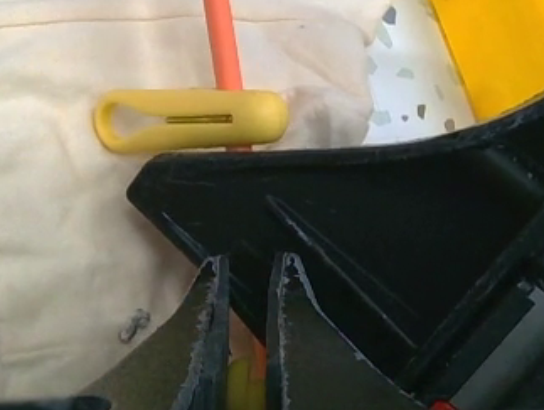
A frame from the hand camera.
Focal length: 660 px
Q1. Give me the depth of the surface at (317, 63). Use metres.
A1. Estimated at 0.23 m.

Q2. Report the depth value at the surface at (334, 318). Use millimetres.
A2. 142 mm, roughly.

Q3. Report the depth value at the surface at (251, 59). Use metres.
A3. 0.22 m or so.

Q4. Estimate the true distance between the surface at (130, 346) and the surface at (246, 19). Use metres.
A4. Just about 0.12 m.

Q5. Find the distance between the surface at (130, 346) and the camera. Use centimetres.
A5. The camera is 17 cm from the surface at (130, 346).

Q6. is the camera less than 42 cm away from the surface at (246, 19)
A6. yes

